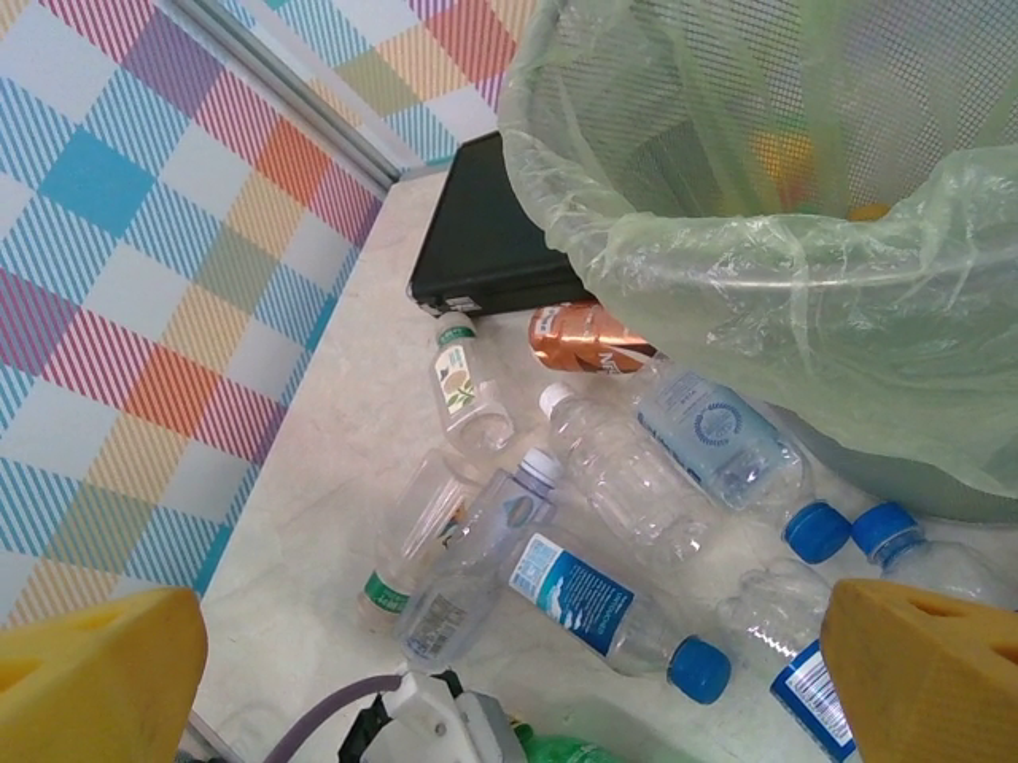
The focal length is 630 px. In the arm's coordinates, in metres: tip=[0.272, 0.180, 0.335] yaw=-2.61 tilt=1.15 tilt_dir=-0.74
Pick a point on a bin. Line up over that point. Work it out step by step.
Bin: pixel (764, 320)
Where the gripper would land: (875, 749)
Gap right in the image ≈ 0.042 m (measured in the arm's xy plane; from this camera angle, the point appears left of the landing spot)
Gap up in the image ≈ 0.065 m
Image right, in the arm's axes = (cos(yaw), sin(yaw)) = (cos(-2.61), sin(-2.61)) = (-0.862, -0.507)
Image up, in the arm's axes = (-sin(yaw), cos(yaw)) = (0.507, -0.862)
Move = gap right * image right + gap up * image up = 0.042 * (-0.862, -0.507) + 0.065 * (0.507, -0.862) = (-0.003, -0.077) m
Target = tip + move = (0.272, 0.180) + (-0.003, -0.077) = (0.269, 0.103) m
Length of the move = sqrt((-0.003)^2 + (-0.077)^2) = 0.077 m
Lined up already (within 0.02 m)? 0.077 >= 0.02, so no
